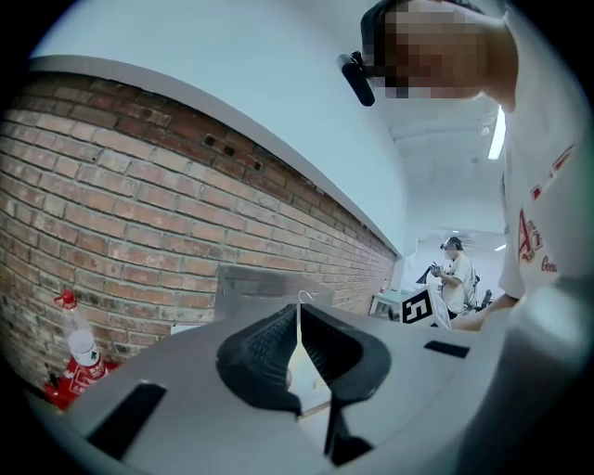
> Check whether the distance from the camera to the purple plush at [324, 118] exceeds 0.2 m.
I can't spot any purple plush.
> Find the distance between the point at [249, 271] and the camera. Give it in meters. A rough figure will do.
Estimated at 0.52 m.
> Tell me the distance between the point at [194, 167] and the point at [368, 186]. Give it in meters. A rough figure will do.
roughly 0.97 m
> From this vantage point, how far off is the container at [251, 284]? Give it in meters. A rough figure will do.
0.53 m, roughly.
